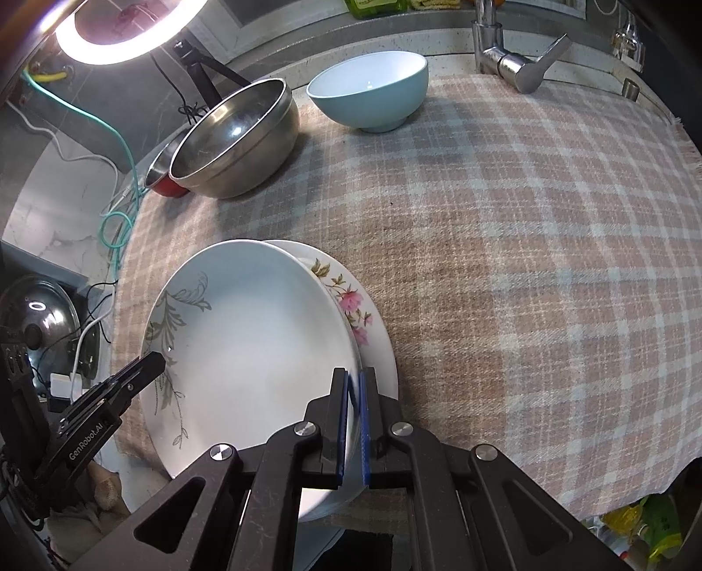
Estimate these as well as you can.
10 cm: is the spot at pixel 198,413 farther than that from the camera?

Yes.

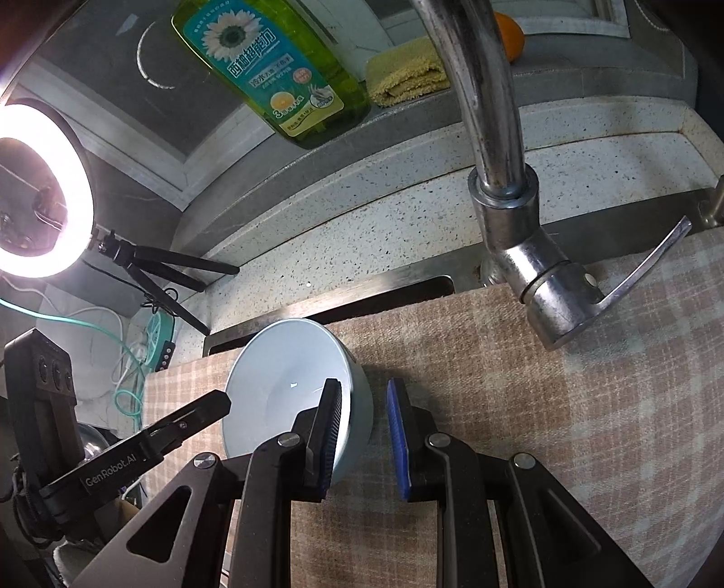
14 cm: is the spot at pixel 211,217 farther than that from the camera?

Yes.

